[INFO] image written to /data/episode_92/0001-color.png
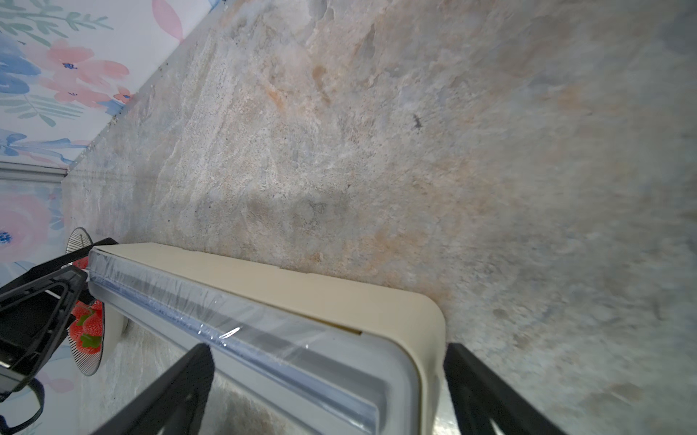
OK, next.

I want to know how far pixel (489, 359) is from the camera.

Approximately 12.5 centimetres.

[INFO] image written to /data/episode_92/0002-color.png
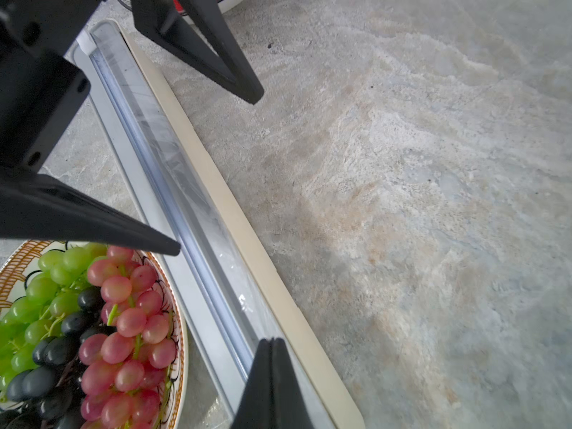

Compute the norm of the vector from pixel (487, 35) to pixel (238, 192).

Roughly 23.6 centimetres in a straight line.

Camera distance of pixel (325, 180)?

I'd say 20.3 centimetres.

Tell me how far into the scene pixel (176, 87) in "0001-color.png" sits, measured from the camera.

28.6 centimetres, roughly.

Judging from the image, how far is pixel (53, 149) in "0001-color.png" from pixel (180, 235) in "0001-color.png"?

Straight line: 48.8 centimetres.

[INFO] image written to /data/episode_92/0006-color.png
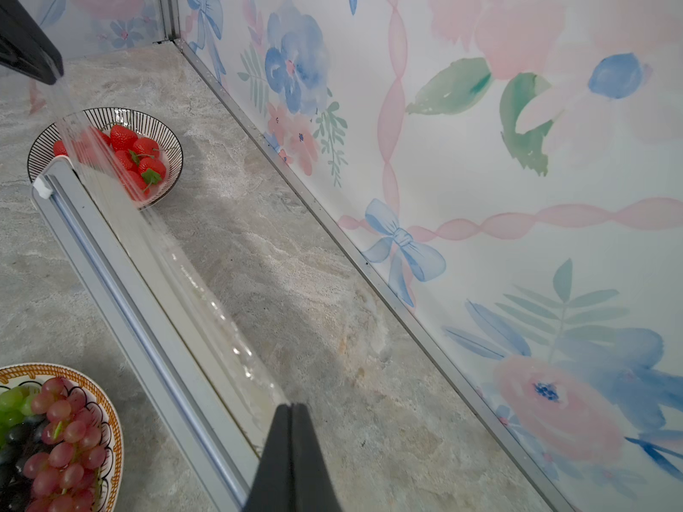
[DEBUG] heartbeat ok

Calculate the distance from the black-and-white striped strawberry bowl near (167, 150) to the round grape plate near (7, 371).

About 33.8 centimetres.

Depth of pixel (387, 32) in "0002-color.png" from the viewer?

Roughly 21.5 centimetres from the viewpoint.

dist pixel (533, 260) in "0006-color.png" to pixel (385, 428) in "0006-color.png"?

Roughly 26.4 centimetres.

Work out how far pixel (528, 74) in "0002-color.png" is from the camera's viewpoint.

Around 19.0 centimetres.

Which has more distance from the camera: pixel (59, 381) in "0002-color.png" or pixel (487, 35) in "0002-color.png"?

Farther: pixel (487, 35) in "0002-color.png"

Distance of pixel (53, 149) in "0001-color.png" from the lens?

Maybe 50.6 centimetres.

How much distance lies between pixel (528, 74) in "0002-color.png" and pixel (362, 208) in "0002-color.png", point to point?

About 15.6 centimetres.

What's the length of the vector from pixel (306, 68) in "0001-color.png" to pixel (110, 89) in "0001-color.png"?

It comes to 37.5 centimetres.

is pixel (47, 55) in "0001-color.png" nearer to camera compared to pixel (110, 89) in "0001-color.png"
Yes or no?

Yes

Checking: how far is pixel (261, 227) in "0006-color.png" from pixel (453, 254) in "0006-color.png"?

About 28.9 centimetres.

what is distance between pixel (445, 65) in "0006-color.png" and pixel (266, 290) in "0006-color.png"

That's roughly 33.6 centimetres.

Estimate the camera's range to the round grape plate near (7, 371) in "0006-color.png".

About 24.0 centimetres.

